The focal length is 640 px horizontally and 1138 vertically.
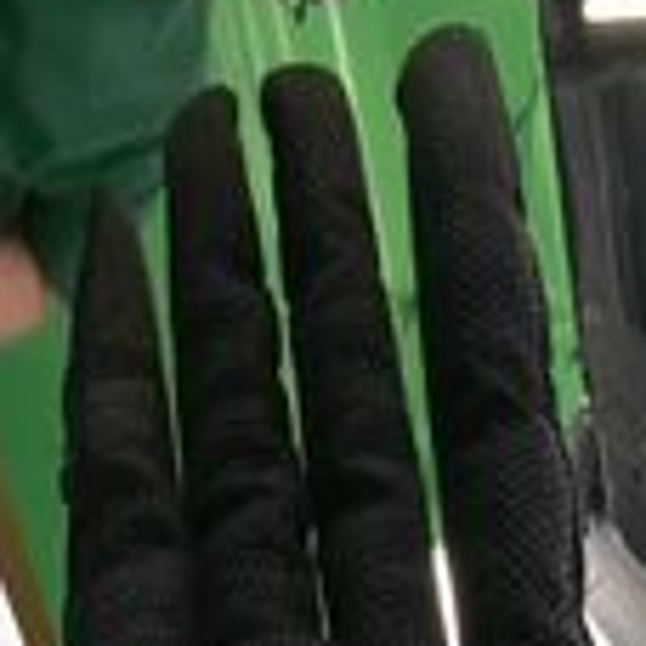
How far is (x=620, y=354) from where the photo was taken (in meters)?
3.248

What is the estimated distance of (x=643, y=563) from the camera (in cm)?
357.6

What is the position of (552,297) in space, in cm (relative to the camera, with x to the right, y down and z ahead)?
(58.6, -3.5, 163.4)

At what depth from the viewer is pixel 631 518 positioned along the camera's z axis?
11.715ft

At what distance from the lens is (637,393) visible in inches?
125.51

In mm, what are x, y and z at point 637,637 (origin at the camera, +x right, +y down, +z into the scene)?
(1634, 921, 3278)

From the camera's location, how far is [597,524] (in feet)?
12.742

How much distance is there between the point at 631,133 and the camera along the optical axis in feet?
8.893

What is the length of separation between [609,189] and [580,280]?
39.7 centimetres

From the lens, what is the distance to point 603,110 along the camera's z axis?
2.839m

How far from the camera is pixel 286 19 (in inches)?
57.24

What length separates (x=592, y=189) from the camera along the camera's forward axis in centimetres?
301.8

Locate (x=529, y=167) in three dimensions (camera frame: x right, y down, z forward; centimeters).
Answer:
(51.2, -21.6, 159.3)
